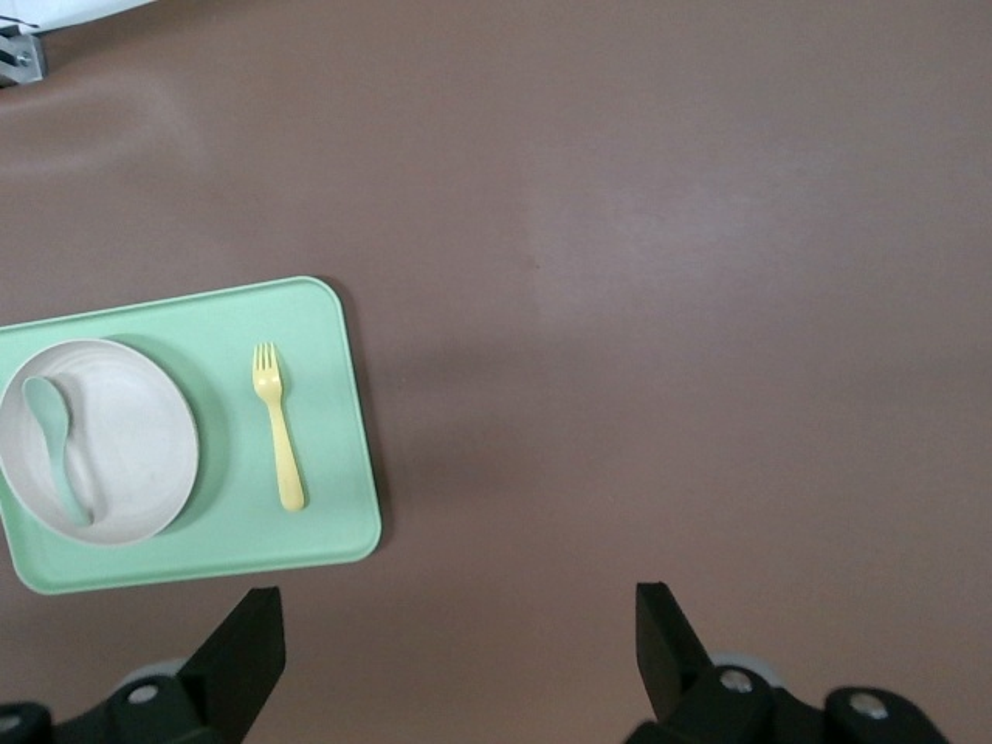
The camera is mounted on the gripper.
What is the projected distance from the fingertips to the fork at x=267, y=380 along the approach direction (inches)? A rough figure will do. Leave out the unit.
15
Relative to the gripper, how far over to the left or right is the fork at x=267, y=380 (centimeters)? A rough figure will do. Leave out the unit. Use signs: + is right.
-20
